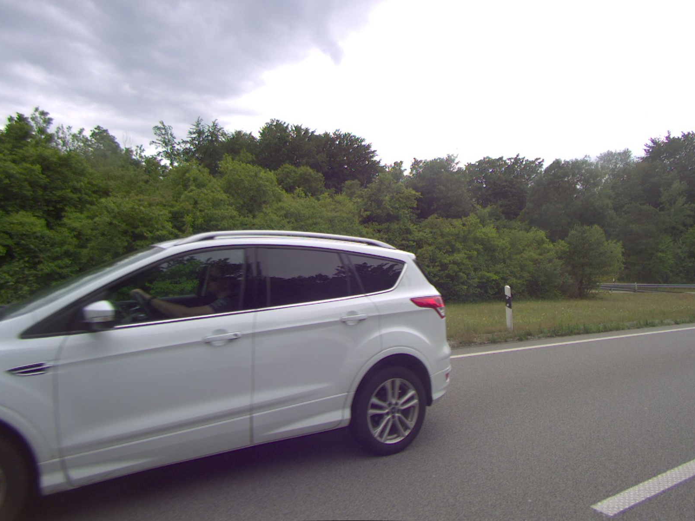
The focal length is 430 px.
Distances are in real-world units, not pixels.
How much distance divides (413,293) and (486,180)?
68191mm

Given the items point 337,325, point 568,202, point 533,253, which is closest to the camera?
point 337,325

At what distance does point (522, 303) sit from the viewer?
13.4 ft

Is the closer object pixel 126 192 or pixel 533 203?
pixel 126 192

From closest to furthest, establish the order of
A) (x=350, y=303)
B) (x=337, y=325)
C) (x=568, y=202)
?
(x=337, y=325) → (x=350, y=303) → (x=568, y=202)

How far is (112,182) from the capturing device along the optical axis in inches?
664

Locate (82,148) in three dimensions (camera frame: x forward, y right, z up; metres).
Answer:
(21.66, -13.21, 5.38)

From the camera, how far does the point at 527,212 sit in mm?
57623

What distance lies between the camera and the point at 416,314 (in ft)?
11.5

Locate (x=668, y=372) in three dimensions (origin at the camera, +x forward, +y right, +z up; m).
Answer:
(6.05, 4.62, -1.55)

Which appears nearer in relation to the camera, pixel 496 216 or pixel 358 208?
pixel 358 208

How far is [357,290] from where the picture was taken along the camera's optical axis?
12.6 feet

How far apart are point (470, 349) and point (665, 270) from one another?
5416 cm

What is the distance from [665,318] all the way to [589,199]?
45.6m

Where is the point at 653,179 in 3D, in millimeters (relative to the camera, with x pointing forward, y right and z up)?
(60459, 43837, 11228)

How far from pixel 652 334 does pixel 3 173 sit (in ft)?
61.6

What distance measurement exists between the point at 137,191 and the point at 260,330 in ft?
50.3

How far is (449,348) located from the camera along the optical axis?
146 inches

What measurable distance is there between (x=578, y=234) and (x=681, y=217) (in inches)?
1527

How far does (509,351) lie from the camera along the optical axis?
4118 mm

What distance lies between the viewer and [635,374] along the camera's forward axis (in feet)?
19.5

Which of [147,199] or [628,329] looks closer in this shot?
[628,329]

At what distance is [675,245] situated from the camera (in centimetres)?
4849
